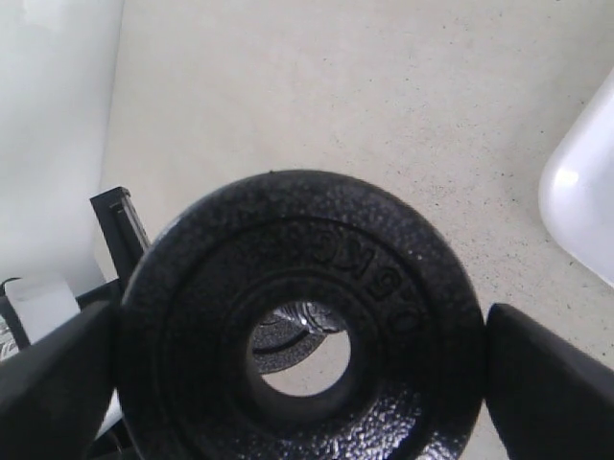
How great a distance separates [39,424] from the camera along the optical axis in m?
0.072

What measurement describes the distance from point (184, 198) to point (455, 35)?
1.241ft

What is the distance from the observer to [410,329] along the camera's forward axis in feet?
0.315

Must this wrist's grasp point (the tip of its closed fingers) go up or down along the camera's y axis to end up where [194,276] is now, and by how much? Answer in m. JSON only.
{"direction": "up", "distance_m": 0.019}

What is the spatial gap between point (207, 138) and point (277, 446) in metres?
0.481

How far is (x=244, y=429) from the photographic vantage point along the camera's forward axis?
66 millimetres

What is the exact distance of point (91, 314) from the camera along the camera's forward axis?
3.64 inches

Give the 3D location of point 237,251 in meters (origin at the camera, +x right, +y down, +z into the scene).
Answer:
(-0.014, 0.008, 0.094)

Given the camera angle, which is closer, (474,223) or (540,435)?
(540,435)

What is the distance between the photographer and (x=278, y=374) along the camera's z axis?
83 millimetres

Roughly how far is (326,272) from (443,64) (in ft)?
0.739

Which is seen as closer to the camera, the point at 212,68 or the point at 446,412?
the point at 446,412

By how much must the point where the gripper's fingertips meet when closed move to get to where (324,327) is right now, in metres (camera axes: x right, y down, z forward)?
(0.005, -0.007, -0.019)

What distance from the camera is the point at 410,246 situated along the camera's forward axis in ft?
0.313

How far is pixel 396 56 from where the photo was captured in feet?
1.019

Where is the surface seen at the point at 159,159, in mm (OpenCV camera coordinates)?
(-193, -67, 628)

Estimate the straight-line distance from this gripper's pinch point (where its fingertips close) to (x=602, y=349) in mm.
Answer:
165

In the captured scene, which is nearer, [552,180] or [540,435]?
[540,435]

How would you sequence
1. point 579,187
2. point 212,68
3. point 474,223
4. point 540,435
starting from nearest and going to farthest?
1. point 540,435
2. point 579,187
3. point 474,223
4. point 212,68

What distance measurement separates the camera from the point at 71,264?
0.847 m

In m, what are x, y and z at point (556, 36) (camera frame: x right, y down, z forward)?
(0.122, -0.084, 0.232)

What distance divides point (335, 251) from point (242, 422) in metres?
0.038

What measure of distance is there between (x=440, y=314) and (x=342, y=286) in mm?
21

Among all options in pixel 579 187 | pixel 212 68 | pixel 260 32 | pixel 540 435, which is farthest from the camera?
pixel 212 68

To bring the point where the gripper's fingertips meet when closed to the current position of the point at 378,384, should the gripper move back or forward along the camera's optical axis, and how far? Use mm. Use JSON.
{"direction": "back", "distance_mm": 23}

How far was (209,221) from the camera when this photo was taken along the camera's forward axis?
9.4 cm
